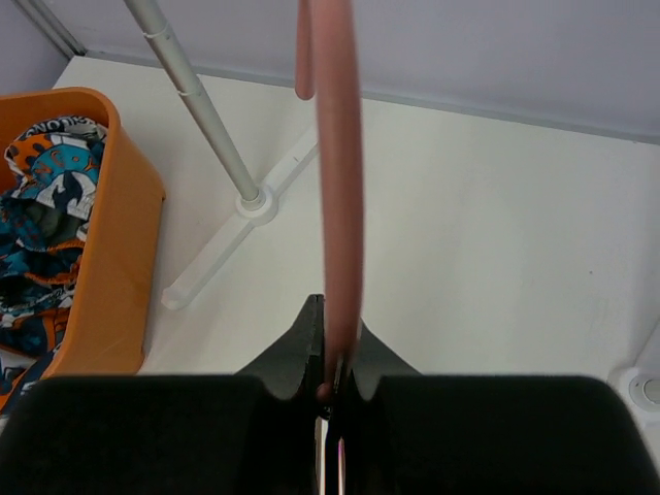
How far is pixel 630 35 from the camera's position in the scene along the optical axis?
462 mm

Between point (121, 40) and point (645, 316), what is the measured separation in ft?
3.060

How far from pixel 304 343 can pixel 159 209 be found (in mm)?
566

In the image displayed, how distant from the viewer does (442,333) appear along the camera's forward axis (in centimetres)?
50.1

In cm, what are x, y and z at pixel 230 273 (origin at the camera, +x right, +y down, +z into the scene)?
(-14.5, 3.0, 56.4)

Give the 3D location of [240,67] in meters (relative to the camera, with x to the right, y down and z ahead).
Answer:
(-0.165, -0.325, 0.708)

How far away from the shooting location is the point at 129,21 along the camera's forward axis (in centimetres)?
68.2

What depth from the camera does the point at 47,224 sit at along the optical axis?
46.6 cm

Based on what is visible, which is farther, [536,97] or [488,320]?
[536,97]

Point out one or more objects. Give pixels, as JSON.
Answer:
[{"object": "pink hanger", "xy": [340, 186]}]

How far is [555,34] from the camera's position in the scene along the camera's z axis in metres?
0.487

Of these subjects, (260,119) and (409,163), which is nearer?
(409,163)

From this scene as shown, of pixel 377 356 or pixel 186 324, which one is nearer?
pixel 377 356

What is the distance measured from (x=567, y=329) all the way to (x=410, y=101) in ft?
1.323

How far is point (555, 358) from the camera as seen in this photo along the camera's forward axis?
18.70 inches

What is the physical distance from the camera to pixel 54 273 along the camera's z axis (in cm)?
49.7

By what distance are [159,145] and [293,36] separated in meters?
0.280

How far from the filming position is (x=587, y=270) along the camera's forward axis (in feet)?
1.668
